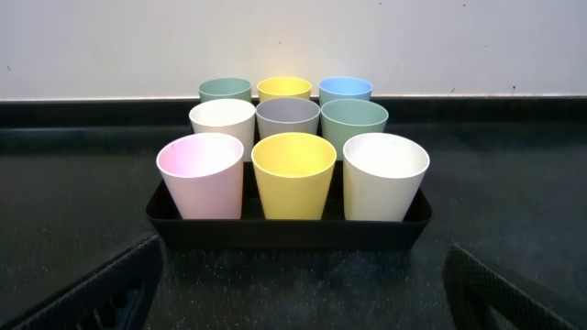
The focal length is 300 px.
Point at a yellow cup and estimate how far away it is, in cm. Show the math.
Pixel: (294, 156)
Edge pixels: (294, 133), (294, 219)
Apparent size = 219 - 133 = 86 px
Physical size ≈ 8.5 cm
Distance from the camera = focal length · physical size / apparent size = 300 · 8.5 / 86 = 29.7 cm
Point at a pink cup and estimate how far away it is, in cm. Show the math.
Pixel: (200, 159)
Edge pixels: (199, 134), (199, 218)
Apparent size = 218 - 134 = 84 px
Physical size ≈ 8.0 cm
Distance from the camera = focal length · physical size / apparent size = 300 · 8.0 / 84 = 28.6 cm
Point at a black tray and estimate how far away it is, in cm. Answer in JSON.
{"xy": [249, 233], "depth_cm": 27.0}
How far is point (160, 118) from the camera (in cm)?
48.5
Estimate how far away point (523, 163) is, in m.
0.413
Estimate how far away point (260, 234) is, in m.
0.271
